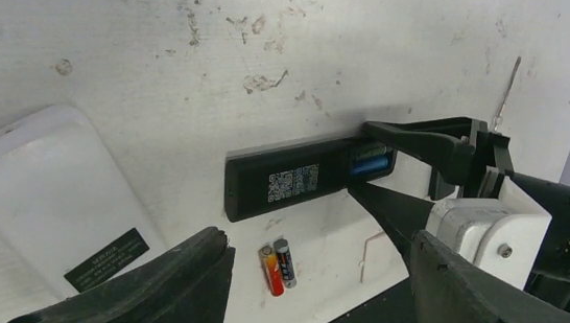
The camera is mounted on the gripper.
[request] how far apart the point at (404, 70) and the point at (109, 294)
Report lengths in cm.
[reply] 30.3cm
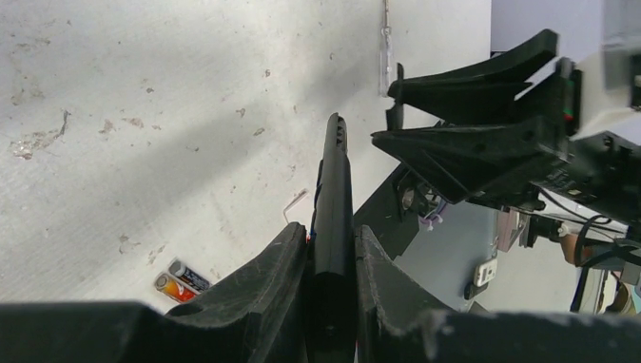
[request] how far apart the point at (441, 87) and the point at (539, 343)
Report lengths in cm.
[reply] 29.4cm
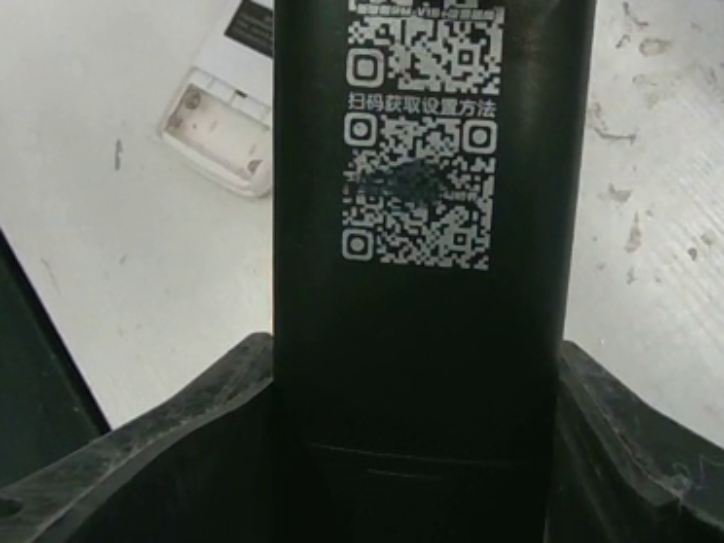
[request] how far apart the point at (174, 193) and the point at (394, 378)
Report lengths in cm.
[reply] 26.2cm
